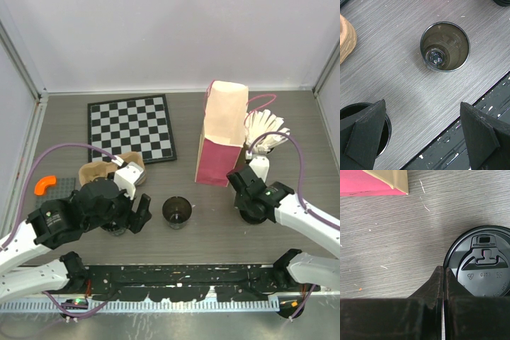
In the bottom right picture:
Query: Identify whether the paper bag at 347,177 is left or right of the gripper in the image. Reply in plain English.
Result: I'd say left.
Query: How far am I from the lid at 492,263, measured at the fingertips? No need to be exact. Reply in plain English.
Result: It's 50 mm.
Query: 10 mm forward along the gripper axis — would that still leave it short of the paper bag at 347,177? Answer yes or no.
Result: Yes.
